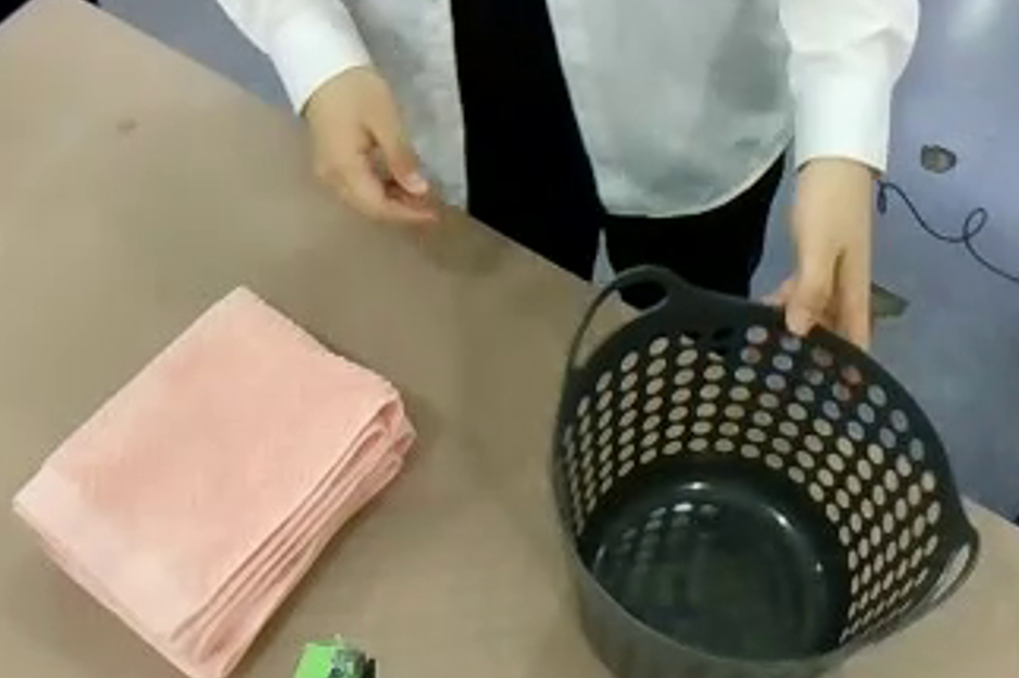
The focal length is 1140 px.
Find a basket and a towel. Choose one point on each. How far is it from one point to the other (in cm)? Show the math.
Basket: at (755, 490), depth ~ 85.6 cm
Towel: at (187, 506), depth ~ 75.2 cm
Difference in the image plane ~ 40.5 cm
Depth difference = 85.6 - 75.2 = 10.4 cm
Total distance = sqrt(difference in the image plane**2 + depth difference**2) = sqrt(40.5**2 + 10.4**2) = 41.8 cm
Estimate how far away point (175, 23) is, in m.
2.273
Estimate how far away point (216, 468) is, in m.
0.770
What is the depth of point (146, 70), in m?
1.036
